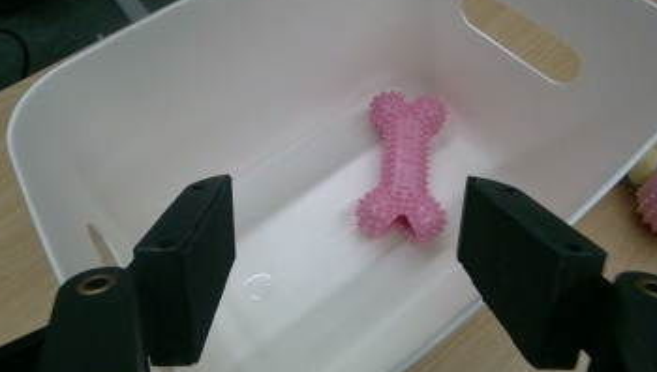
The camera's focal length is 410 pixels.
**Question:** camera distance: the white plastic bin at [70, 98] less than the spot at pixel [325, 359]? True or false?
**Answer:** true

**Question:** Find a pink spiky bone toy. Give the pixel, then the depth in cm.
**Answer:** [402, 170], 28 centimeters

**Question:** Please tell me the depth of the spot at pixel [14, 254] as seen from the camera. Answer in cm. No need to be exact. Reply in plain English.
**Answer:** Close to 28 centimeters.

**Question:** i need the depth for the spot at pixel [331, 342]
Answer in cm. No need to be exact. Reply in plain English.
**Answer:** I'd estimate 26 centimeters.

